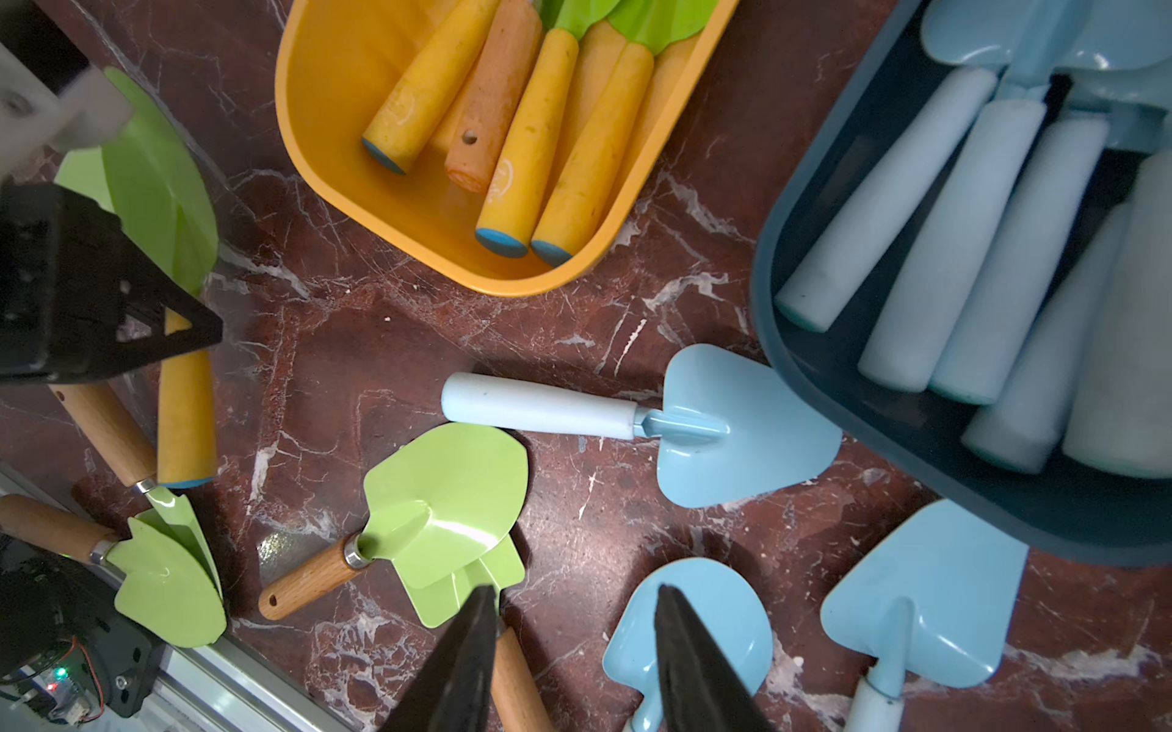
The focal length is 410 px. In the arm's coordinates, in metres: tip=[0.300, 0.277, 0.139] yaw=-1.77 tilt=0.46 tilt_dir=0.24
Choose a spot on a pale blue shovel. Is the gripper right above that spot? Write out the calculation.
Pale blue shovel: at (922, 606)
Where the gripper would land: (628, 454)
Offset right in the image ≈ 0.141 m
Offset up in the image ≈ -0.059 m
Image right, in the arm's axes = (cos(yaw), sin(yaw)) = (cos(-1.77), sin(-1.77)) = (-0.198, -0.980)
Image up, in the arm's axes = (-sin(yaw), cos(yaw)) = (0.980, -0.198)
Move = offset right · image right + offset up · image up = 0.141 · (-0.198, -0.980) + (-0.059) · (0.980, -0.198) = (-0.086, -0.126) m
Goal = tip + move = (0.300, 0.277) + (-0.086, -0.126) = (0.214, 0.151) m
Distance to move = √((-0.086)² + (-0.126)²) = 0.153 m
Lined up (within 0.02 m)? 0.153 ≥ 0.02, so no
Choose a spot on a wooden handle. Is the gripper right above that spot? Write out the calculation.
Wooden handle: at (91, 402)
Where the gripper would land: (628, 454)
Offset right in the image ≈ -0.347 m
Offset up in the image ≈ 0.019 m
Image right, in the arm's axes = (cos(yaw), sin(yaw)) = (cos(-1.77), sin(-1.77)) = (-0.198, -0.980)
Image up, in the arm's axes = (-sin(yaw), cos(yaw)) = (0.980, -0.198)
Move = offset right · image right + offset up · image up = -0.347 · (-0.198, -0.980) + 0.019 · (0.980, -0.198) = (0.087, 0.336) m
Goal = tip + move = (0.300, 0.277) + (0.087, 0.336) = (0.387, 0.613) m
Distance to move = √(0.087² + 0.336²) = 0.347 m
Lined up (within 0.02 m)? 0.347 ≥ 0.02, so no
